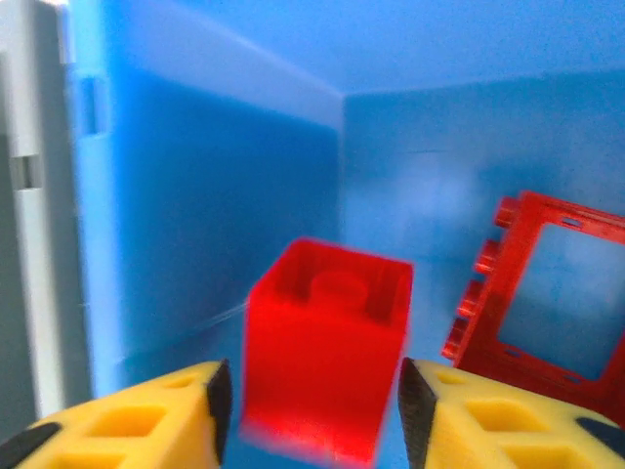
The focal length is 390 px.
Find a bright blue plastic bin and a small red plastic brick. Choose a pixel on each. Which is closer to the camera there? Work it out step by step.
Bright blue plastic bin: at (241, 127), depth ≈ 10.6 cm
Small red plastic brick: at (328, 308), depth ≈ 8.4 cm
Comparison: 8.4 < 10.6
Closer: small red plastic brick
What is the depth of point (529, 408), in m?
0.066
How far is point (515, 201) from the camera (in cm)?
12.9
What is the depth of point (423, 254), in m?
0.154
